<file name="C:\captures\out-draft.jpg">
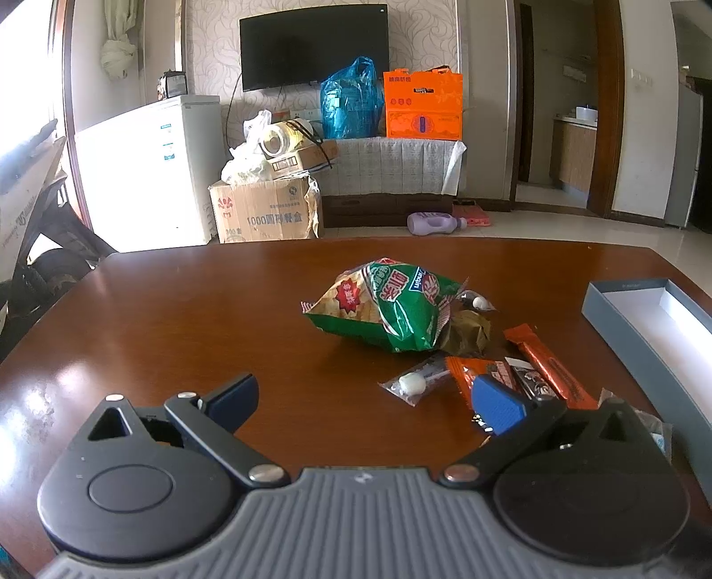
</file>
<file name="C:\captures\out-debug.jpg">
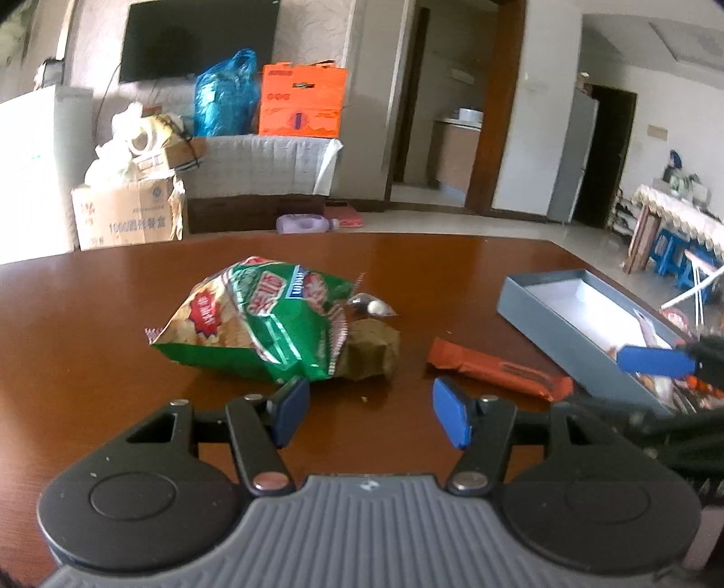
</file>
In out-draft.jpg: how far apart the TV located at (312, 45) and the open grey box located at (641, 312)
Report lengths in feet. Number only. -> 6.9
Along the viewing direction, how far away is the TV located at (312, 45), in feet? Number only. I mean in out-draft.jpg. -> 5.2
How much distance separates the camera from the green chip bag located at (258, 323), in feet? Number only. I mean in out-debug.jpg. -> 0.6
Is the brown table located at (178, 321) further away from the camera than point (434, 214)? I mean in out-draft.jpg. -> no
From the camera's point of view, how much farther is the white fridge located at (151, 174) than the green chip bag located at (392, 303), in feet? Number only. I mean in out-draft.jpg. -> 3.7
